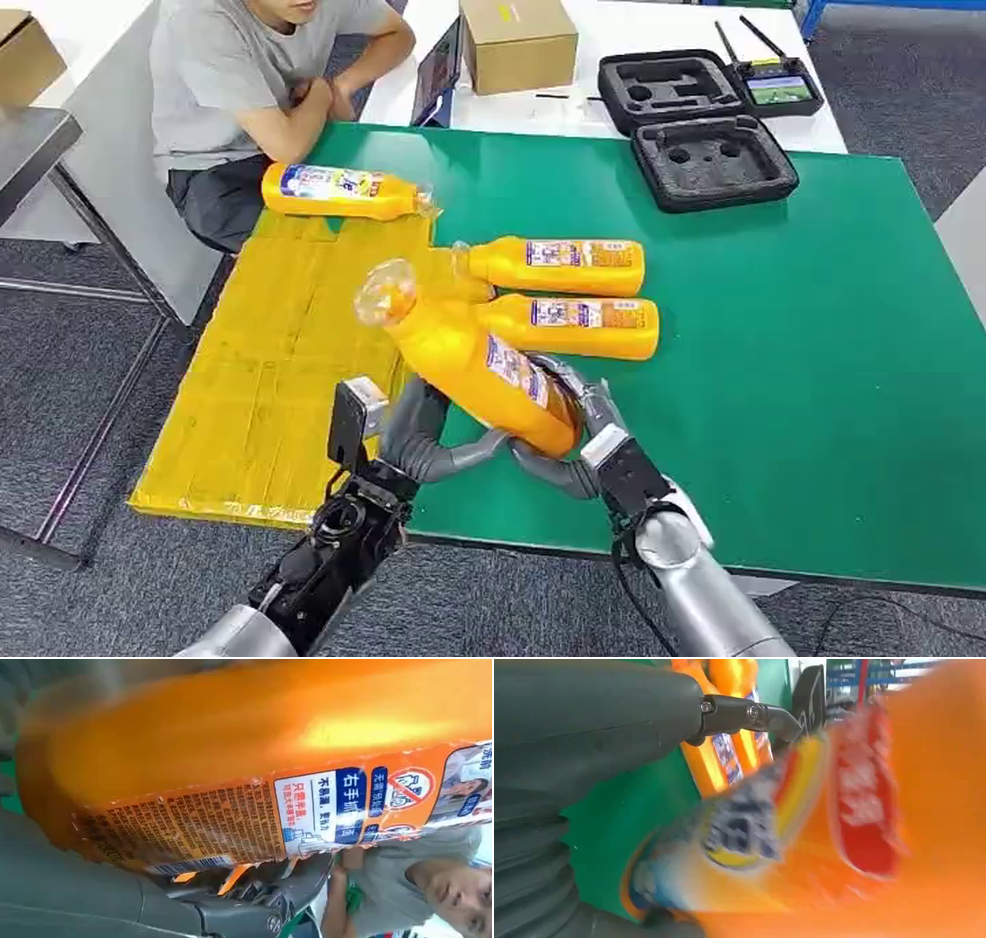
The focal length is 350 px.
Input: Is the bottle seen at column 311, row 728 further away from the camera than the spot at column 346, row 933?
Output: No
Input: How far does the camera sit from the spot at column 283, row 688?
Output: Around 9.0 cm
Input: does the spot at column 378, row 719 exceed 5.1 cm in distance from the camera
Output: Yes
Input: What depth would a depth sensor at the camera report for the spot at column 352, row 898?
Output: Around 95.5 cm
